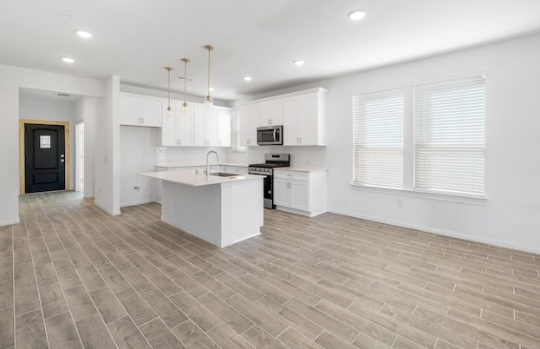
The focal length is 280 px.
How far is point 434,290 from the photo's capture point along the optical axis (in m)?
2.53

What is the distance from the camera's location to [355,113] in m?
5.12

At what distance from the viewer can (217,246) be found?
143 inches

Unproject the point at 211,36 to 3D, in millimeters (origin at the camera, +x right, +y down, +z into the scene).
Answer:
(-714, -1687, 3410)

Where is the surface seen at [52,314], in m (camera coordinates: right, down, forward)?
(-1.68, 1.08, 2.13)

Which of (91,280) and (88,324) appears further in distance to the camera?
(91,280)

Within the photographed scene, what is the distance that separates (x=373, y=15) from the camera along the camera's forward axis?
9.45 feet

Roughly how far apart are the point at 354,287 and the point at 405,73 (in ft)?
11.6

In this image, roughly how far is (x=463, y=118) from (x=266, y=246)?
3.28 m

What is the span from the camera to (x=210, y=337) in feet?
6.17

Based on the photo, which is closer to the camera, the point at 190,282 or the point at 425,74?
the point at 190,282

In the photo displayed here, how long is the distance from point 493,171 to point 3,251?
6321mm

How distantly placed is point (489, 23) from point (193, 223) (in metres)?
4.40

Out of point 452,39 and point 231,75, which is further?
point 231,75

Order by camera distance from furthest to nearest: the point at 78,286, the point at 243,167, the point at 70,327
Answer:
1. the point at 243,167
2. the point at 78,286
3. the point at 70,327

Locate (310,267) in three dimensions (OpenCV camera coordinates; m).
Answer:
(0.44, 1.00, 2.99)

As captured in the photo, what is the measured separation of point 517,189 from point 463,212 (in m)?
0.68

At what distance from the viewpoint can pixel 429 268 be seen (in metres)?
2.99

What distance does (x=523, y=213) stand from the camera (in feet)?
11.5

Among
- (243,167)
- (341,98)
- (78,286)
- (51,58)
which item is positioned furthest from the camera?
(243,167)

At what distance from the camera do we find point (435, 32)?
3305 millimetres

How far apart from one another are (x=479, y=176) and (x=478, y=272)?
5.01 feet

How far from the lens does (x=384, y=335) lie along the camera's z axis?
1909 millimetres
